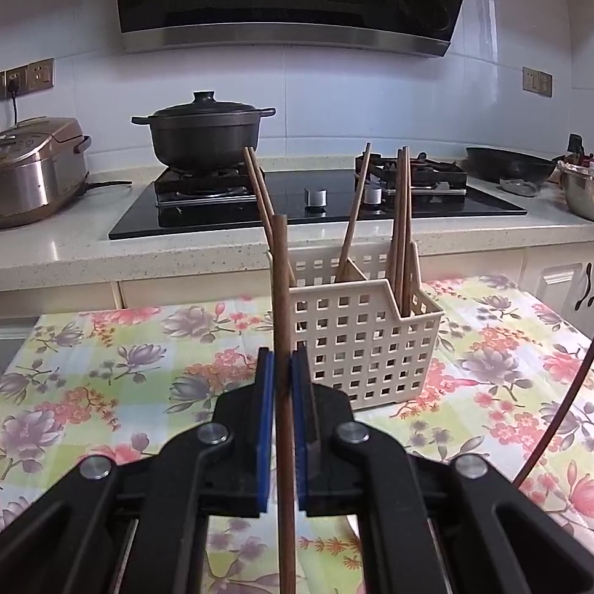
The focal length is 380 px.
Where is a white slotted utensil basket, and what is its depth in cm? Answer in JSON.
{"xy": [368, 351], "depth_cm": 31.6}
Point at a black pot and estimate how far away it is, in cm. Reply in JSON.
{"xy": [204, 135], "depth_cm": 65.9}
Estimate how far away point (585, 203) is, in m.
0.65
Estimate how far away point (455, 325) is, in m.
0.49
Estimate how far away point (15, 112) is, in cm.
85.4
